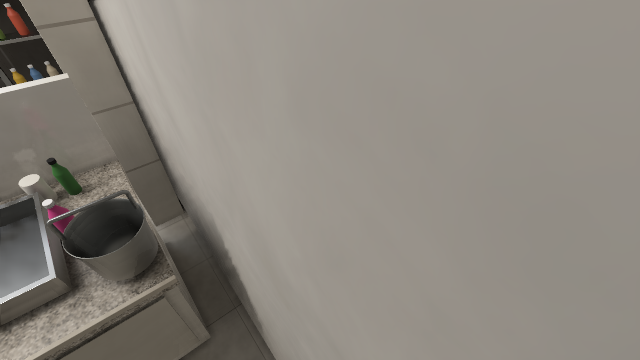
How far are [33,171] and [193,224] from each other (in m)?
1.108

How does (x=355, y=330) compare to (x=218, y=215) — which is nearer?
(x=355, y=330)

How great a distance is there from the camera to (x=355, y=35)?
21.0cm

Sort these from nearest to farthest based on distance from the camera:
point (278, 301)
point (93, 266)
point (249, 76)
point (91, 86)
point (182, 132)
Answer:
point (249, 76) → point (278, 301) → point (182, 132) → point (93, 266) → point (91, 86)

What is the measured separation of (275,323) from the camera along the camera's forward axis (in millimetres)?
1155

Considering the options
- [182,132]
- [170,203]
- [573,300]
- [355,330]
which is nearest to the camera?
[573,300]

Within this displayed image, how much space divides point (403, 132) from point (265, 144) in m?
0.261

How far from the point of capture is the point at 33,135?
139.7 centimetres

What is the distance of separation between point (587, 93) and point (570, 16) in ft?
0.103

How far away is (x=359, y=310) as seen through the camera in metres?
0.422

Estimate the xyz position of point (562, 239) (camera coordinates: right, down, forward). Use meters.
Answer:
(0.126, 0.031, 0.157)

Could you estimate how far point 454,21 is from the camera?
15.3 centimetres

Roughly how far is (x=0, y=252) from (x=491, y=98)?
6.107 feet

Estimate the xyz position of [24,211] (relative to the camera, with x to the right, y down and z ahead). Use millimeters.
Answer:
(-1355, 144, 1385)

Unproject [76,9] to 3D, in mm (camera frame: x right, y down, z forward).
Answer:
(-1095, -767, 1359)

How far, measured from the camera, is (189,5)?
43.8 centimetres

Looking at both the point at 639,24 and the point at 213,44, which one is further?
the point at 213,44

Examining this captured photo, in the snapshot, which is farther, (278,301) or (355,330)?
(278,301)

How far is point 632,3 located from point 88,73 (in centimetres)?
197.3

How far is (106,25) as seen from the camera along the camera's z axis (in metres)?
1.364

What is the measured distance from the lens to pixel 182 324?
1.554 meters

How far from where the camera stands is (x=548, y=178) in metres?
0.150

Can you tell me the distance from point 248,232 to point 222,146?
0.275 meters
